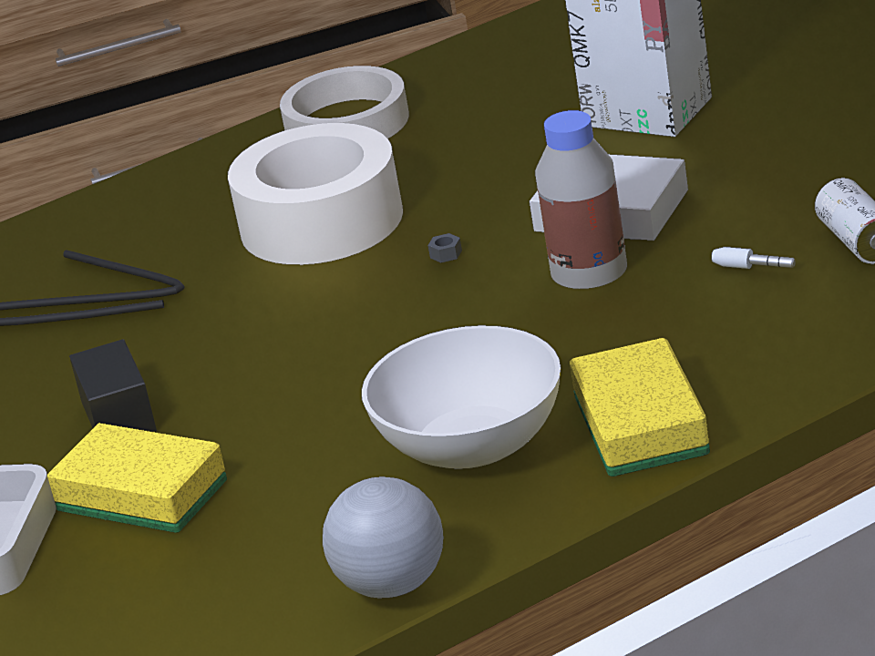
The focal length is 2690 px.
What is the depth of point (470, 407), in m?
1.640
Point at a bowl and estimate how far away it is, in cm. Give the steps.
Pixel: (463, 394)
Endpoints: (362, 397), (555, 397)
Span in pixels = 555 - 362 = 193 px
Actual span ≈ 11.7 cm
Depth = focal length · actual span / span in pixels = 2690 · 11.7 / 193 = 163.1 cm
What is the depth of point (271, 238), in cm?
183.3
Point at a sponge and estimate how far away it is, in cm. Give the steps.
Pixel: (639, 407)
Endpoints: (584, 419), (694, 394)
Span in pixels = √((694 - 584)² + (419 - 394)²) = 113 px
Actual span ≈ 6.6 cm
Depth = focal length · actual span / span in pixels = 2690 · 6.6 / 113 = 157.1 cm
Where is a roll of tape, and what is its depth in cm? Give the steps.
Pixel: (315, 193)
Endpoints: (234, 208), (396, 178)
Span in pixels = √((396 - 234)² + (208 - 178)²) = 165 px
Actual span ≈ 11.3 cm
Depth = focal length · actual span / span in pixels = 2690 · 11.3 / 165 = 184.2 cm
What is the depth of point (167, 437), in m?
1.621
